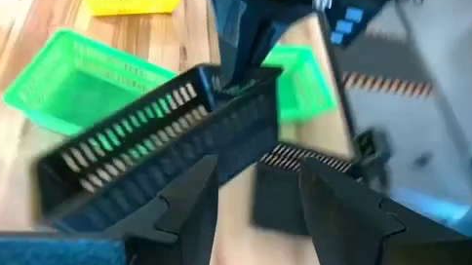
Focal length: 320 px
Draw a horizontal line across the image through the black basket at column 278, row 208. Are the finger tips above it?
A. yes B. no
A. yes
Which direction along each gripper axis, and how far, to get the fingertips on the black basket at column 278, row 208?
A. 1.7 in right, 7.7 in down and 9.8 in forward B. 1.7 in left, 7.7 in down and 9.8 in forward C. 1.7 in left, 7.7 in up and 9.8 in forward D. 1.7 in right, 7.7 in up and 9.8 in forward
A. 1.7 in right, 7.7 in down and 9.8 in forward
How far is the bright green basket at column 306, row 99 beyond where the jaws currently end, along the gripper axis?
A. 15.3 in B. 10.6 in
A. 15.3 in
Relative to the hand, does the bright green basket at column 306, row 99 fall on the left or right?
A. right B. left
A. right
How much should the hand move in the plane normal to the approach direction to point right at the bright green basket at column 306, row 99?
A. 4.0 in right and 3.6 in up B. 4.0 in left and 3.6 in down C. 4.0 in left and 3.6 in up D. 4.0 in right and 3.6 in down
D. 4.0 in right and 3.6 in down
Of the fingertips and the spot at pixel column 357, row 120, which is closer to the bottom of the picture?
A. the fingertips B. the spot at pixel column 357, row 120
A. the fingertips
